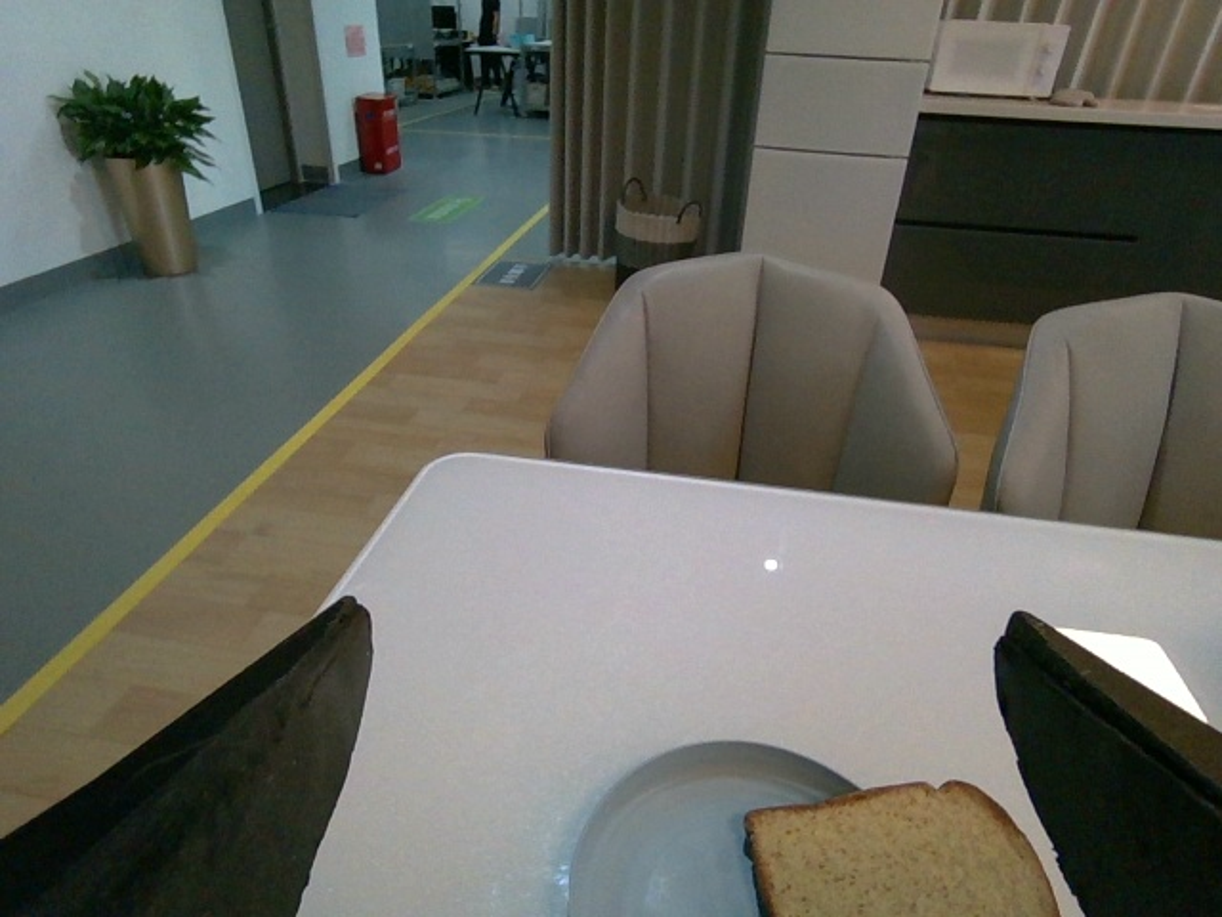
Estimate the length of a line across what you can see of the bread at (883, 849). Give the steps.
True size ≈ 14.5 cm
Opposite edges: (747, 849), (1032, 849)
Size in the image = 1032 − 747 = 285 px
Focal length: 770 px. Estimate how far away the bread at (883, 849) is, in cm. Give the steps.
Depth = focal length × true size ÷ size in the image = 770 × 14.5 ÷ 285 = 39.2 cm
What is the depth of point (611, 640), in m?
0.607
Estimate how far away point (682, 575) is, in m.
0.681
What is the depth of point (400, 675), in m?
0.573
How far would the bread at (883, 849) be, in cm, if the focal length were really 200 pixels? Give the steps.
Depth = focal length × true size ÷ size in the image = 200 × 14.5 ÷ 285 = 10.2 cm
